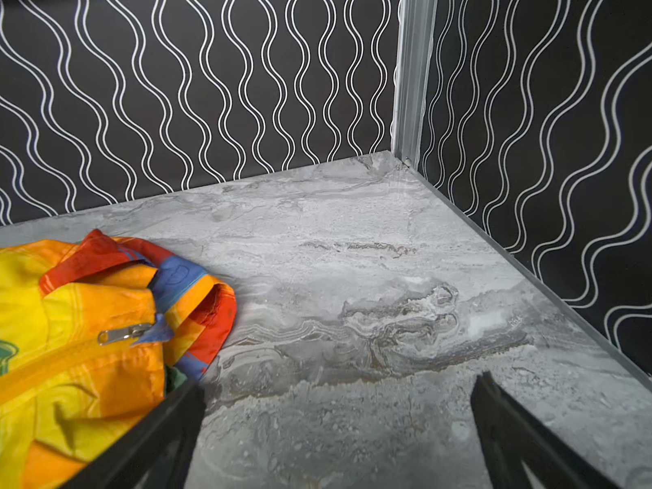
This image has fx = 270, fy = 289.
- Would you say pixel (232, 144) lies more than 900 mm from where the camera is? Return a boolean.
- false
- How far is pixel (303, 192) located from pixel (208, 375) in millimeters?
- 245 mm
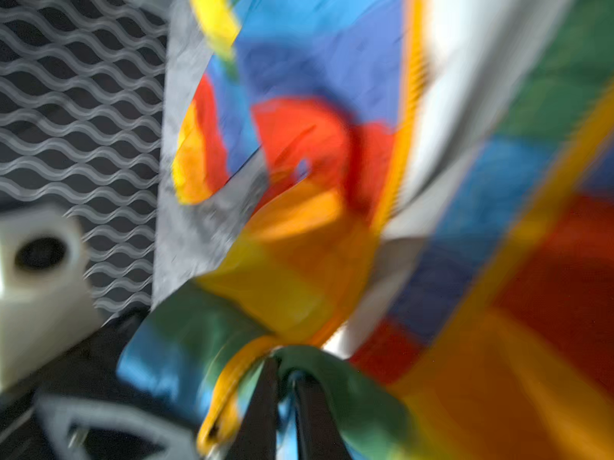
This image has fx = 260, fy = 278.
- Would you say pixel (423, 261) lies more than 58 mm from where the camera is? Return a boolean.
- true
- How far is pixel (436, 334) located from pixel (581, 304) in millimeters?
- 54 mm
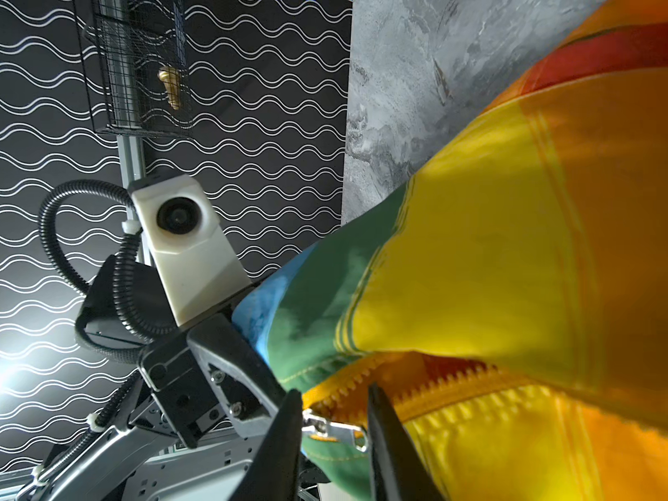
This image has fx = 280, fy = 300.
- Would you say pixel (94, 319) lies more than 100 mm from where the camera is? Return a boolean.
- true
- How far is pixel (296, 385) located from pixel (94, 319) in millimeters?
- 178 mm
